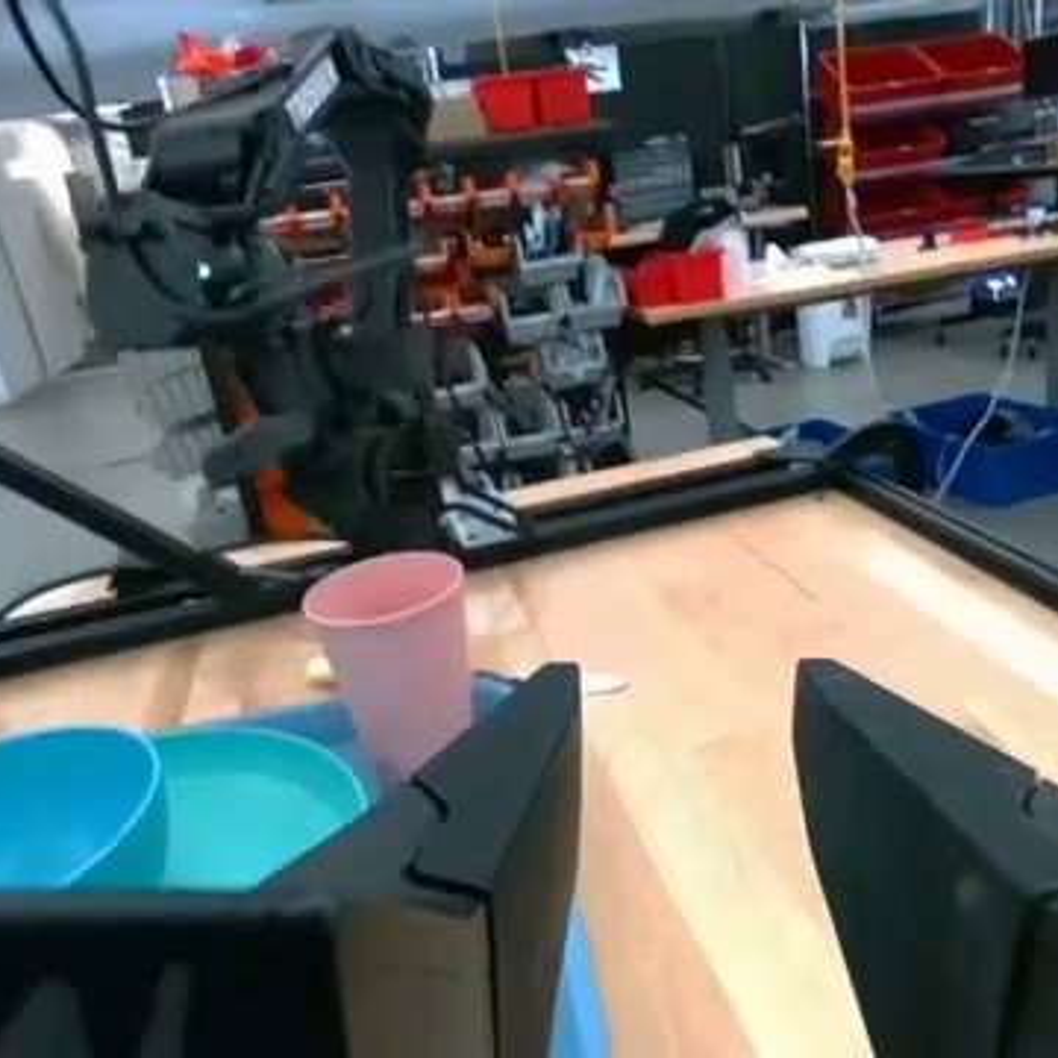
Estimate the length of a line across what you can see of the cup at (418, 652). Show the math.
Real span ≈ 6.8 cm
Opposite edges: (339, 688), (465, 632)
Apparent span = √((465 − 339)² + (688 − 632)²) = 138 px
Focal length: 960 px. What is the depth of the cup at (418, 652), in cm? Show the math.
Depth = focal length × real span / apparent span = 960 × 6.8 / 138 = 47.3 cm
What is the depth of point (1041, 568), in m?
0.606
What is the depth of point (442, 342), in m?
2.278
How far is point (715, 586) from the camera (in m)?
0.677
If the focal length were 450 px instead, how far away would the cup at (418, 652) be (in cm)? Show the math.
Depth = focal length × real span / apparent span = 450 × 6.8 / 138 = 22.2 cm
